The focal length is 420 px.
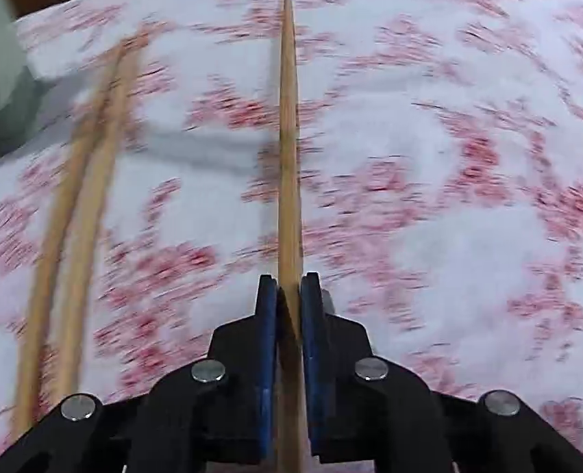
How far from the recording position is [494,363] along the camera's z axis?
0.388 ft

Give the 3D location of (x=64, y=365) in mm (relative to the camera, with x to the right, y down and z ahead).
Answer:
(-75, 45, 123)

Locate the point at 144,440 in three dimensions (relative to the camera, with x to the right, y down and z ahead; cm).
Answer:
(-2.5, 3.6, 6.3)

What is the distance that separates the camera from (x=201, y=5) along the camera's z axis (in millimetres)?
244

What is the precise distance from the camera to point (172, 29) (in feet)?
0.750

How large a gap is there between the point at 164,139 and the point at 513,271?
151 millimetres

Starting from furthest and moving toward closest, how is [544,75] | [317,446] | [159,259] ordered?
[544,75] > [159,259] > [317,446]

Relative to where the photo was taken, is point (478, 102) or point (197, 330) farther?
point (478, 102)

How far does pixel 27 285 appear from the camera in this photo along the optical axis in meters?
0.139

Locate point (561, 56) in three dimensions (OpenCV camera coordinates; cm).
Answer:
(16.8, -10.5, 20.5)

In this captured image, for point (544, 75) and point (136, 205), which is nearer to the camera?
point (136, 205)

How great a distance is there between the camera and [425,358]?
12.1cm

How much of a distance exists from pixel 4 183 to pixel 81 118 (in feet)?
0.171

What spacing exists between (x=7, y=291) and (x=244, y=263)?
0.096 m

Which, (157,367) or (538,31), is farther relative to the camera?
(538,31)

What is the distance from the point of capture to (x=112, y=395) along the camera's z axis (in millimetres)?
118

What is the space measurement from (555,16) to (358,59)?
0.176 meters

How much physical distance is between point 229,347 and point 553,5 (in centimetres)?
32.9

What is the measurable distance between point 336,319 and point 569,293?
9.2 cm

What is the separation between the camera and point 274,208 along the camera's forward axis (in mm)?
154

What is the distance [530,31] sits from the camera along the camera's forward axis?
0.722 feet

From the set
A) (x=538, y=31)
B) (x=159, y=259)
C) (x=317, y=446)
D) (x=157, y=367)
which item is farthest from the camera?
(x=538, y=31)

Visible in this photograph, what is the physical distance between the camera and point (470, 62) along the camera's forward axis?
200 millimetres
